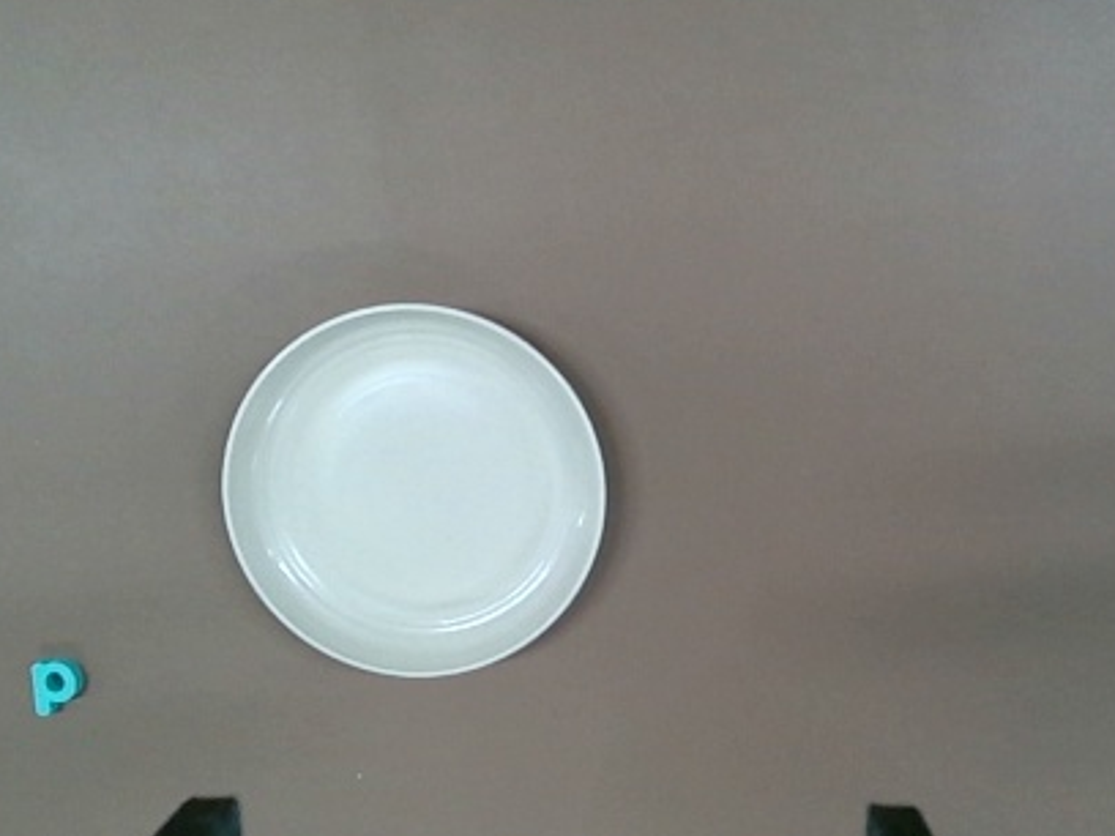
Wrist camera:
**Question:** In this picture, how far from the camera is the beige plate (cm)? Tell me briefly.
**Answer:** Close to 56.7 cm.

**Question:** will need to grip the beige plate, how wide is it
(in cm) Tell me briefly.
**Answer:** That'd be about 20.0 cm.

